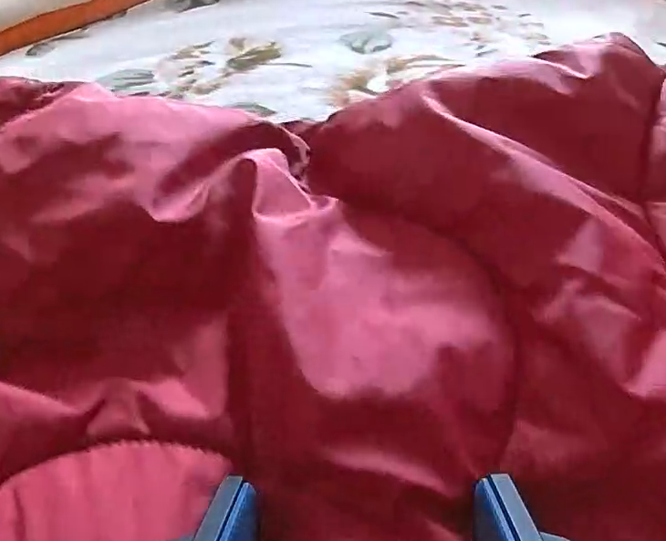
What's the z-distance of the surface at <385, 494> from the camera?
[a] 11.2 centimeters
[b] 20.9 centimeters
[a]
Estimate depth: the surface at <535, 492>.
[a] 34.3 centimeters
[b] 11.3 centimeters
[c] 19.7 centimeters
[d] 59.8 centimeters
[b]
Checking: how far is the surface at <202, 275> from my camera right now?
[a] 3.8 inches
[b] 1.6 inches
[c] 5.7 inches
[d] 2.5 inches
[c]
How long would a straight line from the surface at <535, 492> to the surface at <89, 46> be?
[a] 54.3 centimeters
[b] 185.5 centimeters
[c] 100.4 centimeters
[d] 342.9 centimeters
[a]
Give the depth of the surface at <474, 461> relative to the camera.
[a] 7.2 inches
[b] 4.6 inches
[b]
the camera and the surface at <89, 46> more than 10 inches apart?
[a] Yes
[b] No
[a]
